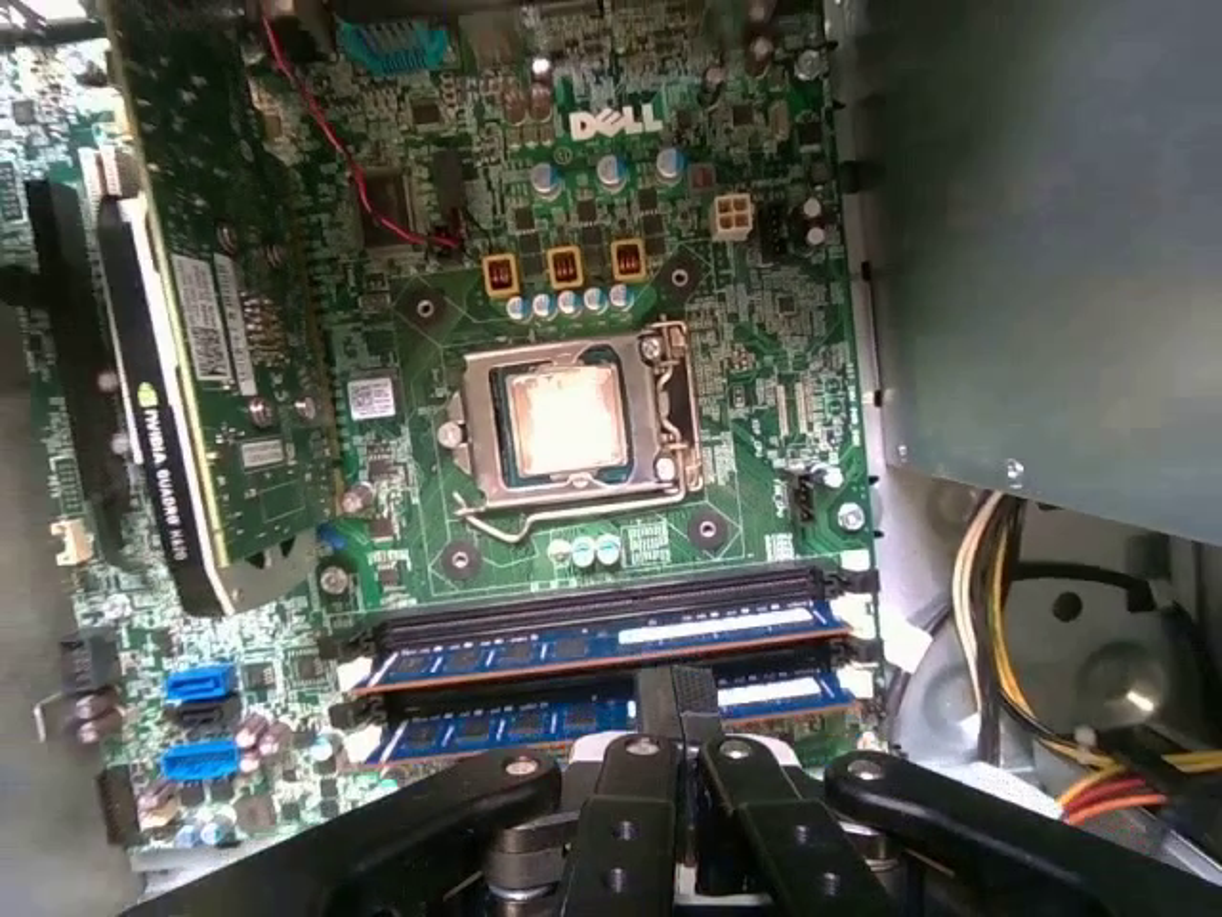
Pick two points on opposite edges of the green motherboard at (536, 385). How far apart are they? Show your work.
Actual span ≈ 24.3 cm
Endpoints: (41, 433), (853, 356)
Span in pixels = √((853 − 41)² + (433 − 356)²) = 816 px
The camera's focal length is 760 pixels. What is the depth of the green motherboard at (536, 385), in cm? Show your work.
Depth = focal length × actual span ÷ span in pixels = 760 × 24.3 ÷ 816 = 22.6 cm
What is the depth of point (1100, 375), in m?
0.13
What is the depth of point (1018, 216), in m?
0.15
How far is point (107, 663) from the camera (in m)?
0.23
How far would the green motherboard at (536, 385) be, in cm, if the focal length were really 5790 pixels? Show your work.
Depth = focal length × actual span ÷ span in pixels = 5790 × 24.3 ÷ 816 = 172.4 cm
